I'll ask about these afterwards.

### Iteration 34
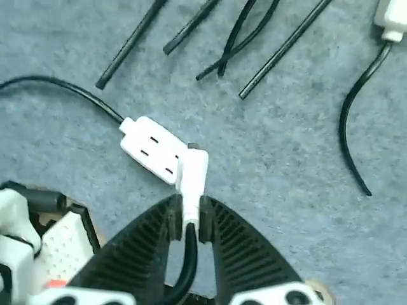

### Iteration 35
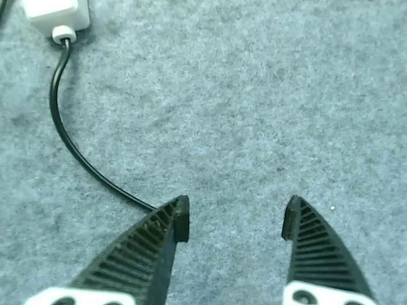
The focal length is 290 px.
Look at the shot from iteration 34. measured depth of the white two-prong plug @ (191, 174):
5.6 in
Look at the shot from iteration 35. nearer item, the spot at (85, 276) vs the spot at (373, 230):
the spot at (85, 276)
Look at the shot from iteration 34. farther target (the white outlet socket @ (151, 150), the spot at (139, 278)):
the white outlet socket @ (151, 150)
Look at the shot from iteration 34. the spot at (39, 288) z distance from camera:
9.9 in
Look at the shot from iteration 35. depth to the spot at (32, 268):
5.6 in
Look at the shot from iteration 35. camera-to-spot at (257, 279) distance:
5.7 in
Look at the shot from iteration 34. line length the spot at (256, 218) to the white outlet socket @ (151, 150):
4.2 in
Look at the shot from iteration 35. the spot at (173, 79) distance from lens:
6.4 in
